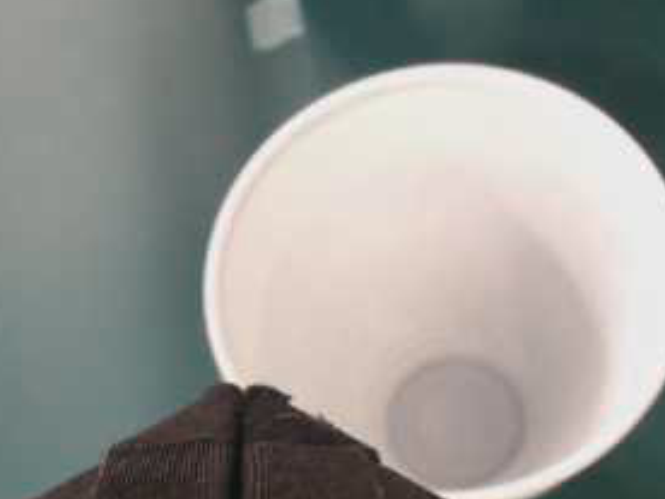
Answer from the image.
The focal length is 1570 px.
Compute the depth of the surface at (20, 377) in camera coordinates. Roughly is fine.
~34 cm.

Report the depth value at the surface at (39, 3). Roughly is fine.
~38 cm.

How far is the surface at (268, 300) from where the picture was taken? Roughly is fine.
~29 cm.

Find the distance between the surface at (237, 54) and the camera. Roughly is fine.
~37 cm.

